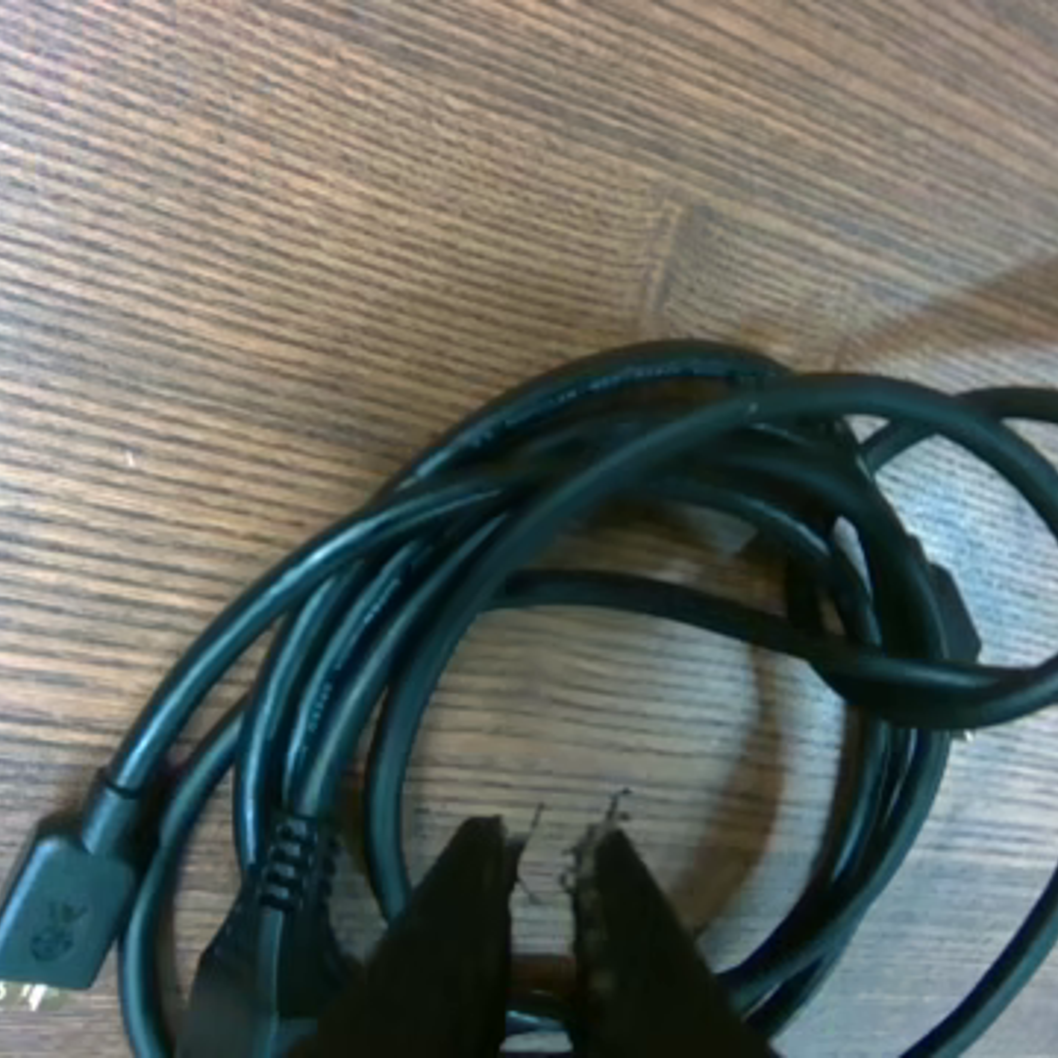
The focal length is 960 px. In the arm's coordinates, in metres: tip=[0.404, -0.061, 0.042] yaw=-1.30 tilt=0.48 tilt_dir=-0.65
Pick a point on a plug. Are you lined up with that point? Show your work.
Plug: at (66, 900)
Going straight down, the gripper lands at: (442, 732)
Gap right in the image ≈ -0.049 m
Gap up in the image ≈ -0.019 m
Image right, in the arm's axes = (cos(yaw), sin(yaw)) = (cos(-1.30), sin(-1.30)) = (0.267, -0.964)
Image up, in the arm's axes = (-sin(yaw), cos(yaw)) = (0.964, 0.267)
Move = gap right · image right + gap up · image up = -0.049 · (0.267, -0.964) + (-0.019) · (0.964, 0.267) = (-0.031, 0.042) m
Goal = tip + move = (0.404, -0.061) + (-0.031, 0.042) = (0.373, -0.019) m
Length of the move = √((-0.031)² + 0.042²) = 0.052 m
Lined up (within 0.02 m)? 0.052 ≥ 0.02, so no
